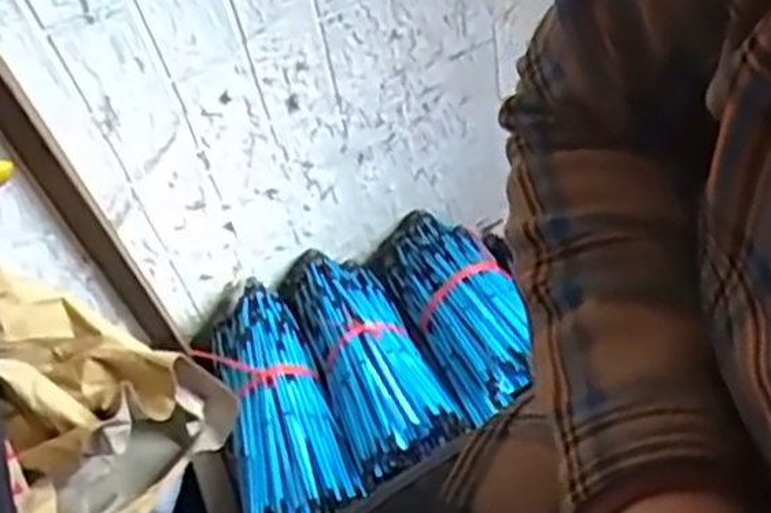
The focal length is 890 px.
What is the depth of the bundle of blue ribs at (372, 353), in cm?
101.2
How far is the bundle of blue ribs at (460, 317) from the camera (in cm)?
102.7
